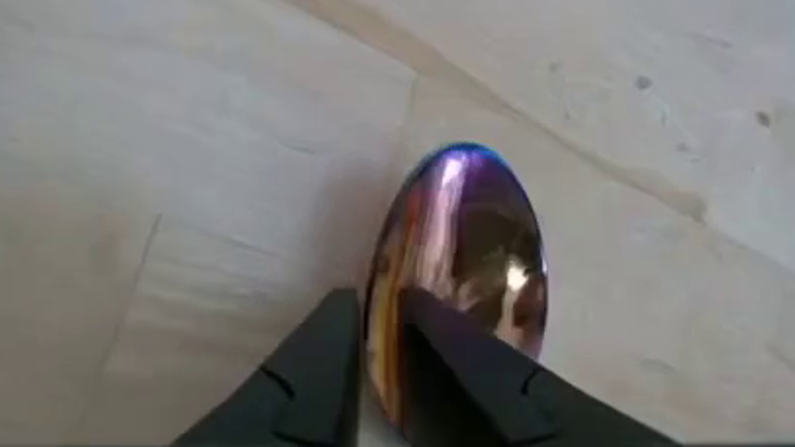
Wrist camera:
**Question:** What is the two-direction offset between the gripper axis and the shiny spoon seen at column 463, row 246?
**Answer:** Right: 1.7 cm; up: 0.7 cm.

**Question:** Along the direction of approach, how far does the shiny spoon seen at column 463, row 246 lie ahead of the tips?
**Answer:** 1.0 cm.

